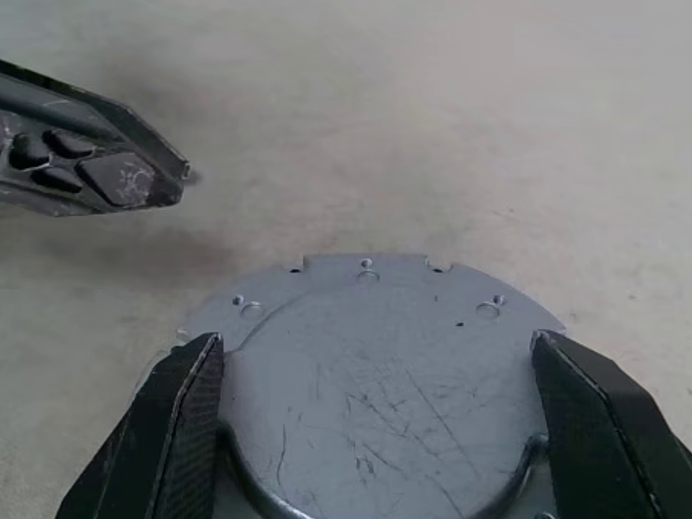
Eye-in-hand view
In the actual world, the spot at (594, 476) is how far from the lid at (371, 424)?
1.3 in

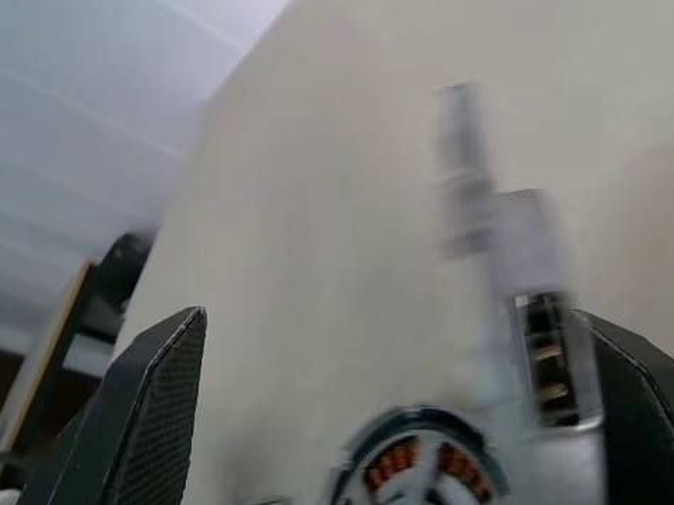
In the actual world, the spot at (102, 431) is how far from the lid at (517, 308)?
2.2 in

